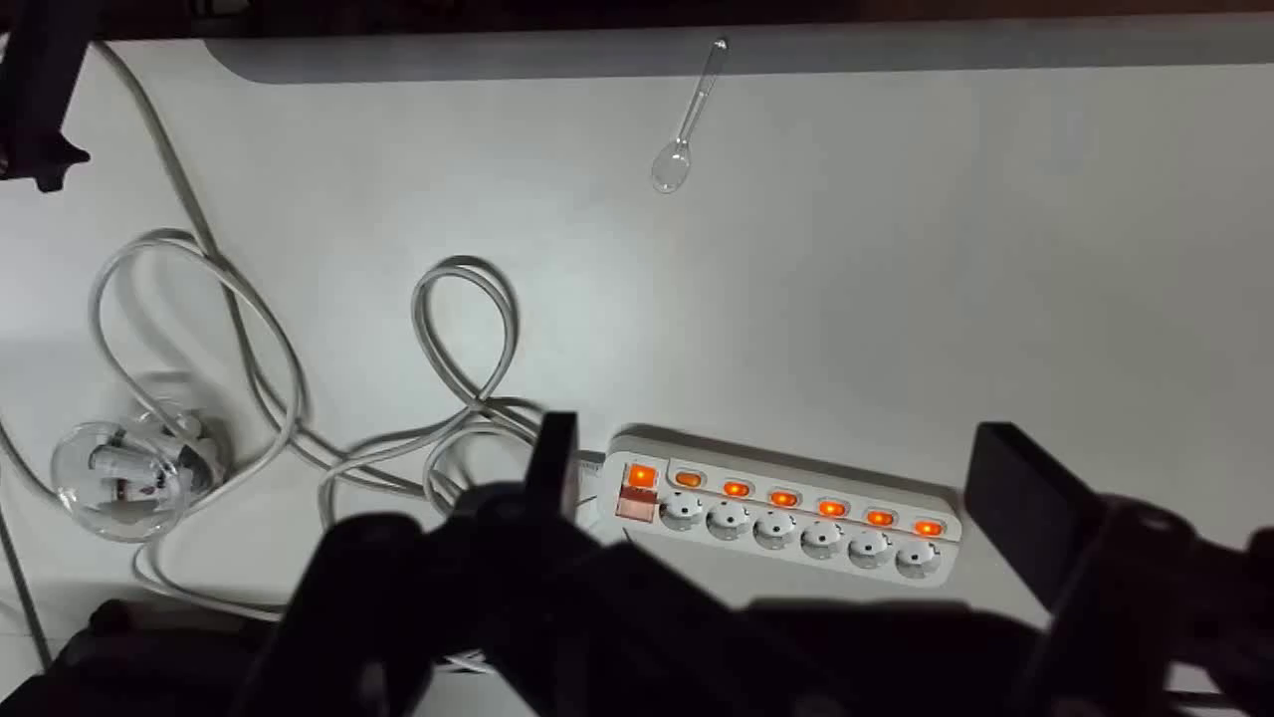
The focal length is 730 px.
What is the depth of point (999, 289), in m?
0.590
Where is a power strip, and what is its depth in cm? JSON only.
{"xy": [801, 519], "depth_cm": 63.6}
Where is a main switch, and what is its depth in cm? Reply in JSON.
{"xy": [642, 477], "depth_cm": 63.4}
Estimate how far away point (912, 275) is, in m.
0.591
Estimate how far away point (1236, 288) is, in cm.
57.5
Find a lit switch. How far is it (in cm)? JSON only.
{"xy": [737, 488], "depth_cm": 63.1}
